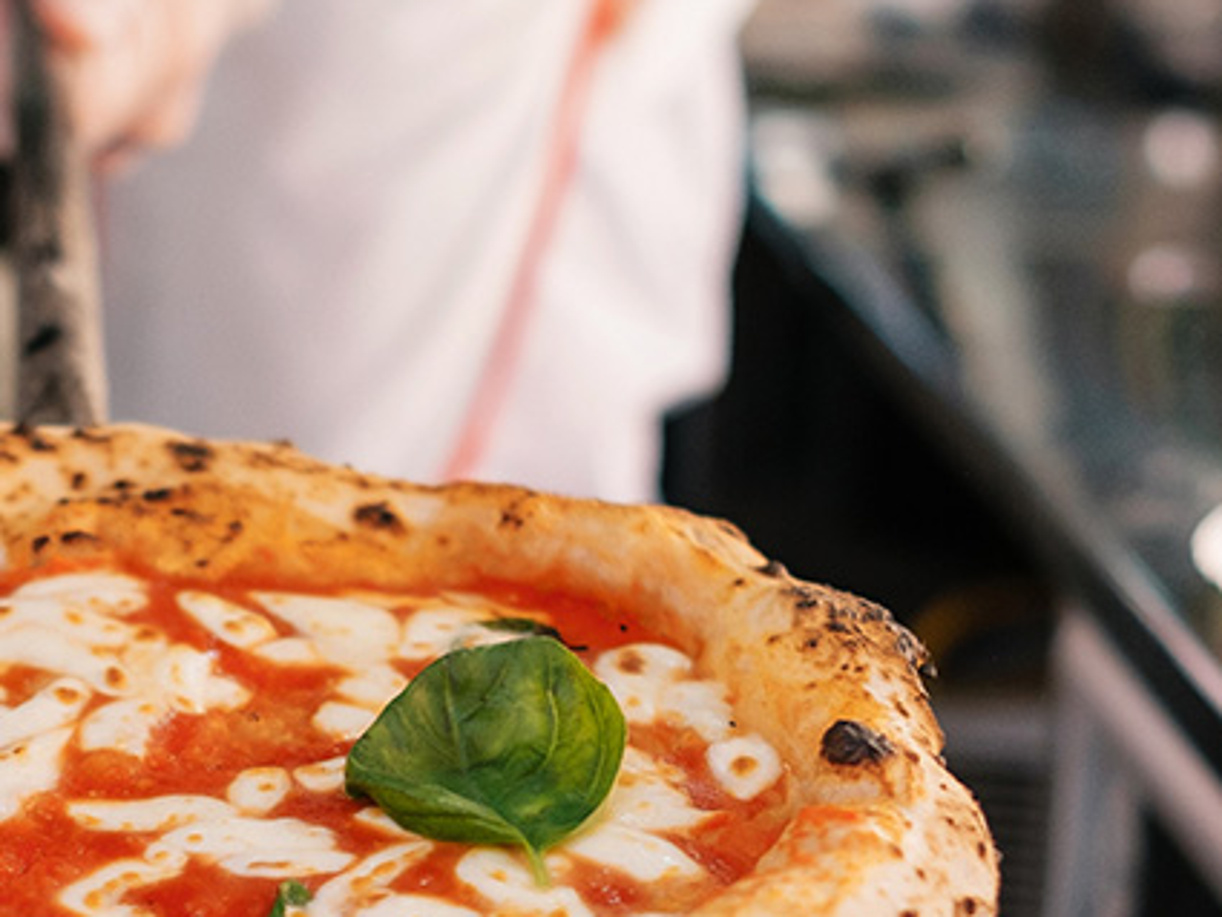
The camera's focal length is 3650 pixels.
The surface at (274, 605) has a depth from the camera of 75.6 cm.
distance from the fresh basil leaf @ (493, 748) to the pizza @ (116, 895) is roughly 7.3 cm
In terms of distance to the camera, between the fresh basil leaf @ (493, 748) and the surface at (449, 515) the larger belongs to the surface at (449, 515).
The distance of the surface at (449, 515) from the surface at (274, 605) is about 4.3 cm.
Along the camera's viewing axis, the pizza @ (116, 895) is 66.4 cm out.
